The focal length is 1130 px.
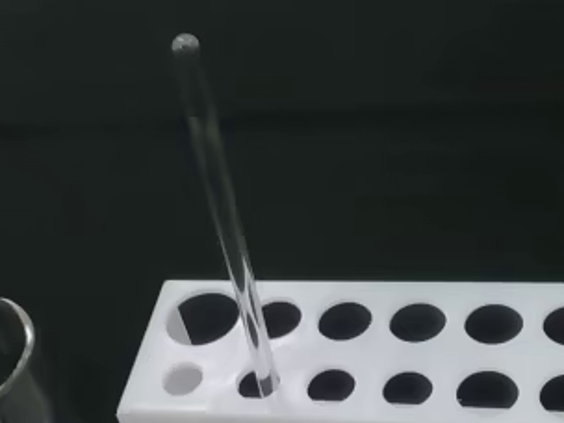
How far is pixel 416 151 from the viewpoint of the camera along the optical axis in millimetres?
647

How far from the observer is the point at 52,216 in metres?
0.666

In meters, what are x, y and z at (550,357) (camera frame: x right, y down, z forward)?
(0.096, 0.052, 0.410)

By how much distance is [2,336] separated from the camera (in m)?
0.480

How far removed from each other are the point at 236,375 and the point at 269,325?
0.136 ft

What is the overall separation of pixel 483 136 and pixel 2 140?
309mm

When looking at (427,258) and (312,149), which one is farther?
(312,149)

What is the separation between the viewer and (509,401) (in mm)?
414

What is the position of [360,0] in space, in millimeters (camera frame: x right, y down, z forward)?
(54, -144, 774)

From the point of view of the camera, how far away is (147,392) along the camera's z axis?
17.13 inches

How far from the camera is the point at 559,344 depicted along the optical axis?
1.396 feet

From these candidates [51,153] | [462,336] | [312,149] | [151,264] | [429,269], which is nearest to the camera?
[462,336]

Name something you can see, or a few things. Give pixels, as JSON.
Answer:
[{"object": "glass rod", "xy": [227, 225]}]

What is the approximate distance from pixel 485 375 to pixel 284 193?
247 mm

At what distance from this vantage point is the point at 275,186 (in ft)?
2.127

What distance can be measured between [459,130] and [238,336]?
0.256m

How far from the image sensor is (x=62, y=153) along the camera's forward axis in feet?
2.332
